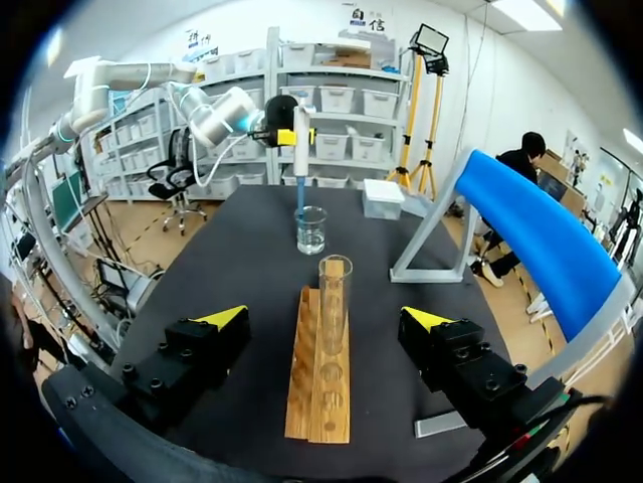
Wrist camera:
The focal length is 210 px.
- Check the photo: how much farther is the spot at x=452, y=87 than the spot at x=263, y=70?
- 0.9 feet
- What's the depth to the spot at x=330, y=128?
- 6.5 feet
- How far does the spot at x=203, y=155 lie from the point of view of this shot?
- 6.2 feet
